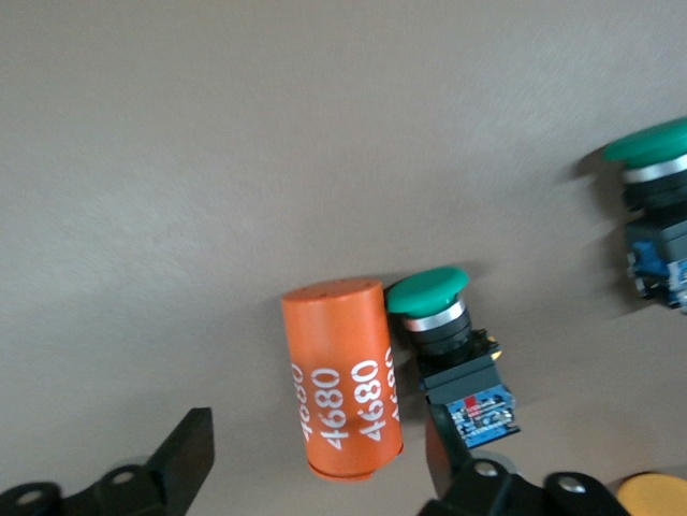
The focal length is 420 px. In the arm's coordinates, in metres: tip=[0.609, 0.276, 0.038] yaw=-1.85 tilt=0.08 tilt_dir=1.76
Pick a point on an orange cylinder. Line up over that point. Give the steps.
Orange cylinder: pixel (335, 319)
Spot straight below the gripper: (324, 407)
Gap right in the image: about 0.005 m
Gap up in the image: about 0.037 m
Image right, in the arm's axes = (cos(yaw), sin(yaw)) = (cos(-1.85), sin(-1.85)) = (-0.276, -0.961)
Image up, in the arm's axes = (-sin(yaw), cos(yaw)) = (0.961, -0.276)
Move = gap right * image right + gap up * image up = 0.005 * (-0.276, -0.961) + 0.037 * (0.961, -0.276) = (0.034, -0.015) m
Target = tip + move = (0.609, 0.276) + (0.034, -0.015) = (0.643, 0.261) m
Length of the move = sqrt(0.034^2 + (-0.015)^2) = 0.037 m
Lined up before moving (within 0.02 m)? 0.037 >= 0.02, so no
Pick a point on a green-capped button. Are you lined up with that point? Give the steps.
Green-capped button: pixel (423, 295)
Spot straight below the gripper: (324, 407)
Gap right in the image: about 0.043 m
Gap up in the image: about 0.046 m
Image right, in the arm's axes = (cos(yaw), sin(yaw)) = (cos(-1.85), sin(-1.85)) = (-0.276, -0.961)
Image up, in the arm's axes = (-sin(yaw), cos(yaw)) = (0.961, -0.276)
Move = gap right * image right + gap up * image up = 0.043 * (-0.276, -0.961) + 0.046 * (0.961, -0.276) = (0.032, -0.054) m
Target = tip + move = (0.609, 0.276) + (0.032, -0.054) = (0.641, 0.222) m
Length of the move = sqrt(0.032^2 + (-0.054)^2) = 0.063 m
Lined up (within 0.02 m)? 0.063 >= 0.02, so no
